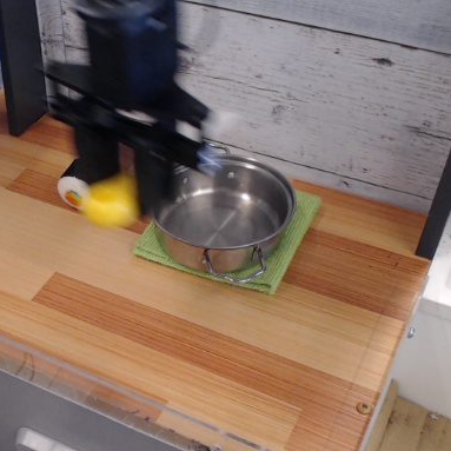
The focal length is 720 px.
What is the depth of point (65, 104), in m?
0.391
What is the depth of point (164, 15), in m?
0.341
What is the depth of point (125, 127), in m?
0.368
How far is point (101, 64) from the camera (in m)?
0.345
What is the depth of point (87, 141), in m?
0.380
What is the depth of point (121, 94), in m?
0.348
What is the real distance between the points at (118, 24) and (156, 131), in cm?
5.7
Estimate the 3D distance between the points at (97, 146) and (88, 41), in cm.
6.2
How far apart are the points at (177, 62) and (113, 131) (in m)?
0.047
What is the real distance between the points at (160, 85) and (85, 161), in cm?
6.0
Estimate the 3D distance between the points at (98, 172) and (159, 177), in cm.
4.9
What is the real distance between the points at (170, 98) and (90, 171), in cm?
6.5
